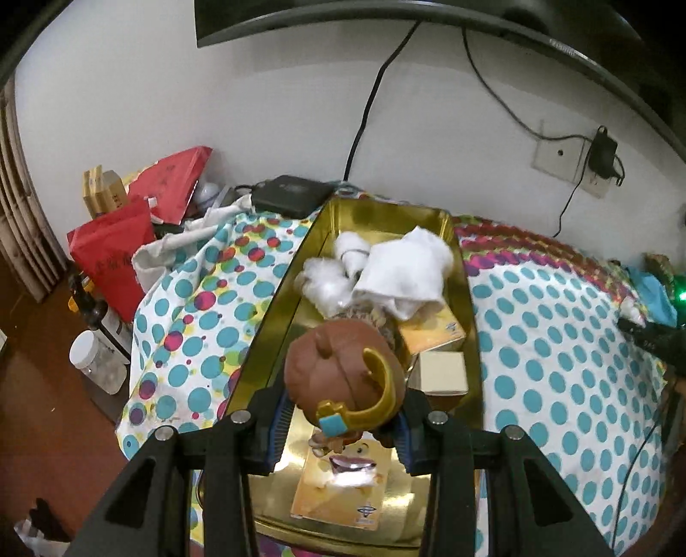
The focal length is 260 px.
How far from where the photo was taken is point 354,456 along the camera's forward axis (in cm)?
13.5

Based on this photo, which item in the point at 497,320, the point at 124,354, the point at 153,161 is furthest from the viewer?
the point at 153,161

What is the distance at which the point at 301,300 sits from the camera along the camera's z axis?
0.261 meters

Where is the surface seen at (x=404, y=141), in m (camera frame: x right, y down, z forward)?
(0.102, -0.240, 0.351)

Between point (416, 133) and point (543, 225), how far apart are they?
0.277 meters

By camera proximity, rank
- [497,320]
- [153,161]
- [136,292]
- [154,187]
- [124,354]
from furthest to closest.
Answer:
1. [153,161]
2. [154,187]
3. [124,354]
4. [136,292]
5. [497,320]

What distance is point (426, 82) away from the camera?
269 millimetres

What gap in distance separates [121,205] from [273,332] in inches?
15.04

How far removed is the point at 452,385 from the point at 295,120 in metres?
0.439

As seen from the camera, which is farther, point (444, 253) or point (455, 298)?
point (444, 253)

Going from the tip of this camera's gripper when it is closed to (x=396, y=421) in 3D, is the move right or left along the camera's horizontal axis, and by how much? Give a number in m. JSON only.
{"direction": "right", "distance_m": 0.020}

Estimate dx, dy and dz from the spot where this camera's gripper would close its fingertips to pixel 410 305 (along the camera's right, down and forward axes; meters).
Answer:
(0.052, -0.028, 0.055)

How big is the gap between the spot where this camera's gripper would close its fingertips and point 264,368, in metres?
0.086

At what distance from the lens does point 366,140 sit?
36.8cm

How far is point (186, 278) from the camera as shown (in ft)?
0.957

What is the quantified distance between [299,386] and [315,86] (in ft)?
1.407

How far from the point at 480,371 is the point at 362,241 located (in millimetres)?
164

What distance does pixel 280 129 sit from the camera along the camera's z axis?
38.5 cm

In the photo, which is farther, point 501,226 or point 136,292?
point 501,226

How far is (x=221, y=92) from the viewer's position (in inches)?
13.46

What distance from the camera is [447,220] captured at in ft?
0.946

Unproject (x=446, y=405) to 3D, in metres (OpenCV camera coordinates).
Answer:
(0.065, 0.067, 0.141)

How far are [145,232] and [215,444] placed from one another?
339 millimetres

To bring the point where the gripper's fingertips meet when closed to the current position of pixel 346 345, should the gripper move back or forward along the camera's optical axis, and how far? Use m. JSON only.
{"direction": "back", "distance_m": 0.047}

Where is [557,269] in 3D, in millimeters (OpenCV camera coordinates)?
(335, -41, 300)

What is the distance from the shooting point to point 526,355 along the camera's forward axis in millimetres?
213

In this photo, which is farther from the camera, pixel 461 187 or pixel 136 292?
pixel 461 187
